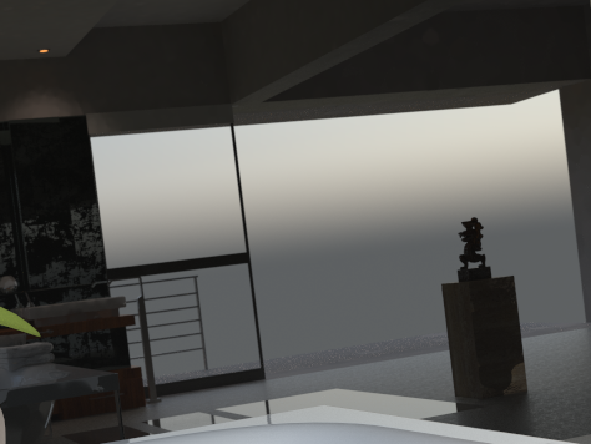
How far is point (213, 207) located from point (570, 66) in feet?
6.04

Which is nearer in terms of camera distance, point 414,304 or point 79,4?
point 79,4

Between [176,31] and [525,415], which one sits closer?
[176,31]

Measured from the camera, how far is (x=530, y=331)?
16.3 ft

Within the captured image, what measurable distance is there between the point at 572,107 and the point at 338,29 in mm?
1194

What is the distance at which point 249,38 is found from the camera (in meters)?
4.53

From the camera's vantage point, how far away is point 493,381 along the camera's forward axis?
191 inches

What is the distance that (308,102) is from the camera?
15.1 ft

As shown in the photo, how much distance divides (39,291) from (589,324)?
2500 millimetres

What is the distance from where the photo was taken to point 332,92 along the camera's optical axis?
15.3 ft

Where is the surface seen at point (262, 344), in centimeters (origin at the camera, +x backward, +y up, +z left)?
(-443, -49, 13)

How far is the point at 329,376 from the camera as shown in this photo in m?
4.54

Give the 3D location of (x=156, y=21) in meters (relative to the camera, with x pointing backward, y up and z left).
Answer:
(-4.37, 0.78, 0.55)

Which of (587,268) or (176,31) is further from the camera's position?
(587,268)

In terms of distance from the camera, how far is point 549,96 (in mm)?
5099

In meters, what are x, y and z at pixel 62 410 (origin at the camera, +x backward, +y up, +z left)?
(-4.07, -0.71, 0.87)

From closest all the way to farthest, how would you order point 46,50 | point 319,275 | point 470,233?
point 46,50 → point 319,275 → point 470,233

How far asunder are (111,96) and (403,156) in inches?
50.5

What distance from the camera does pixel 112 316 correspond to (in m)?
4.19

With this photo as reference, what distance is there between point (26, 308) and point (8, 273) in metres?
0.15

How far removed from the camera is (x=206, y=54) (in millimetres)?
4440

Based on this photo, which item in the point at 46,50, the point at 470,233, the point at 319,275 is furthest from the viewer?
the point at 470,233

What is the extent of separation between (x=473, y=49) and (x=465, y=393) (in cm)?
149
